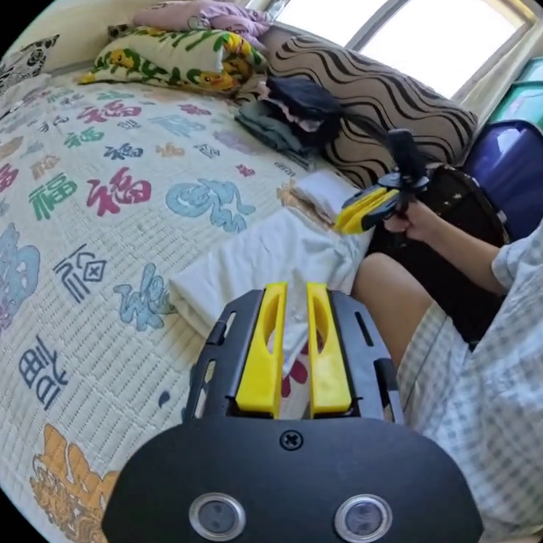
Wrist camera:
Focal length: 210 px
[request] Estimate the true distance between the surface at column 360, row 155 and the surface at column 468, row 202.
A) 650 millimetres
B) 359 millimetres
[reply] A
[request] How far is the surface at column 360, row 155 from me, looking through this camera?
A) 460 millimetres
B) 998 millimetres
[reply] B
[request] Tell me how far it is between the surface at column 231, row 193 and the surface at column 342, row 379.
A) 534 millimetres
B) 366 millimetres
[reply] A
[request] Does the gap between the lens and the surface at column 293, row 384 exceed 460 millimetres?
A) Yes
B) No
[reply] B
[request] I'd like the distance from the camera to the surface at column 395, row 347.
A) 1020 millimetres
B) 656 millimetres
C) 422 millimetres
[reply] C
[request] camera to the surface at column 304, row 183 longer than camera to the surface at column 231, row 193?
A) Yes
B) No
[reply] A
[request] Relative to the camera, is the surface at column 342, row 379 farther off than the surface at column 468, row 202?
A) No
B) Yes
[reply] A
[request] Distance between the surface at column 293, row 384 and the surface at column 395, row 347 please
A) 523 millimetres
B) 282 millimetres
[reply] B
